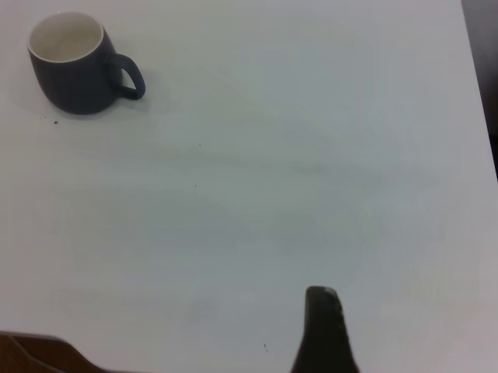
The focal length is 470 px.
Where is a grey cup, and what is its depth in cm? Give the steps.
Pixel: (78, 62)
Edges: (36, 76), (115, 51)
Span in the image = sqrt((115 - 36)^2 + (76 - 51)^2) = 83 px
True span ≈ 9.1 cm
Depth = focal length * true span / span in the image = 470 * 9.1 / 83 = 51.5 cm
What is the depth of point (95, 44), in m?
0.543
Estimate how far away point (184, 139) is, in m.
0.563
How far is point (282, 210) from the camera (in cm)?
52.0
